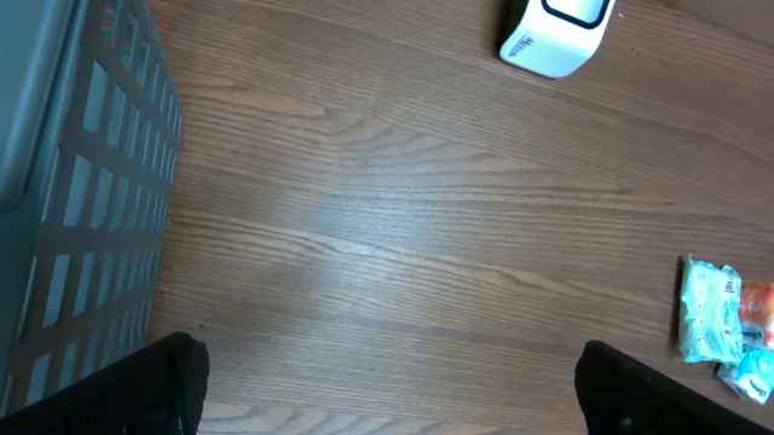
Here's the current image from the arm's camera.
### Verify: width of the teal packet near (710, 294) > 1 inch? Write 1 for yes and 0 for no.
1

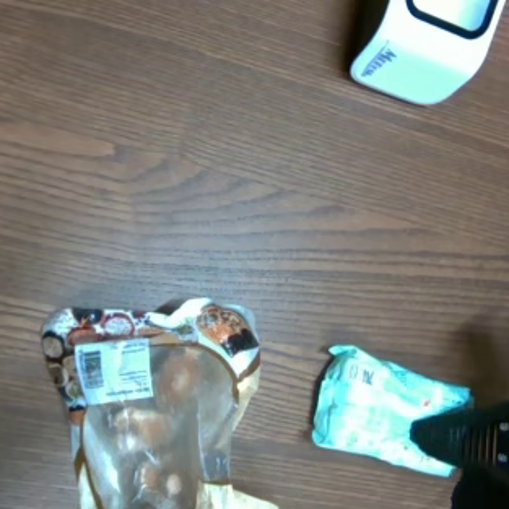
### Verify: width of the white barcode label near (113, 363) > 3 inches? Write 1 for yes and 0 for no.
0

